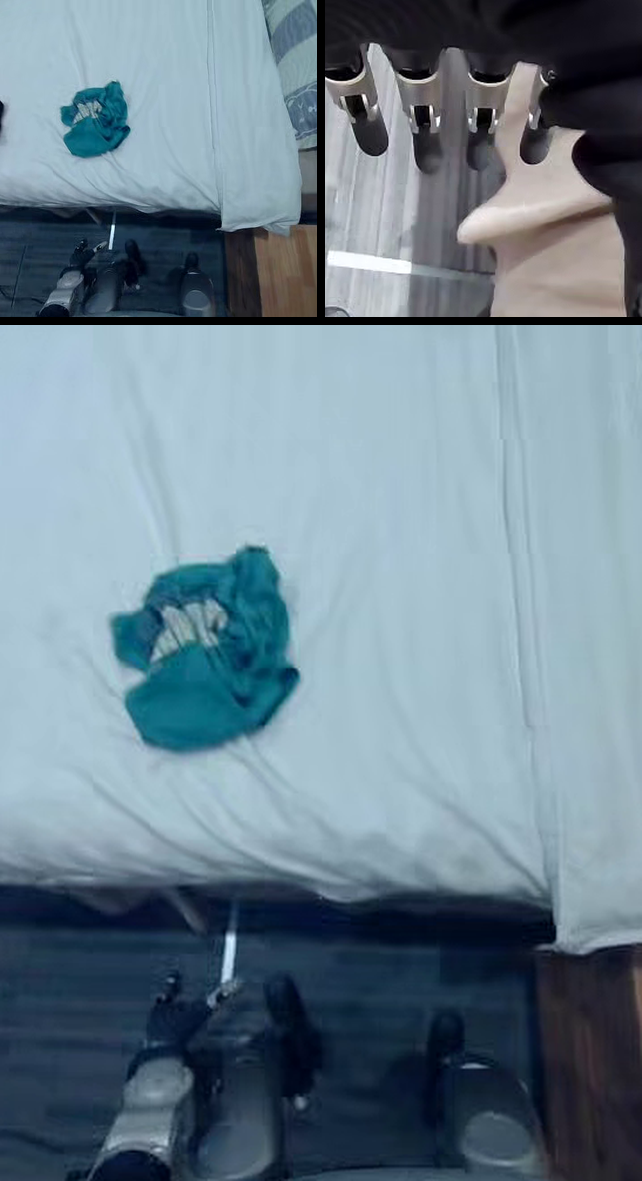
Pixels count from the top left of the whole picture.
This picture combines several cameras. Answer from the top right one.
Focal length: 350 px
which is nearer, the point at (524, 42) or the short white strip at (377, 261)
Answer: the point at (524, 42)
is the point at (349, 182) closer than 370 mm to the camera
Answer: no
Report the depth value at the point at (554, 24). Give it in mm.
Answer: 57 mm
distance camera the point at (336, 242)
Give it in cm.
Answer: 54.9 cm
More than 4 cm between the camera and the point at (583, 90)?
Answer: yes
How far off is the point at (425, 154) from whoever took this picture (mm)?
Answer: 190 mm
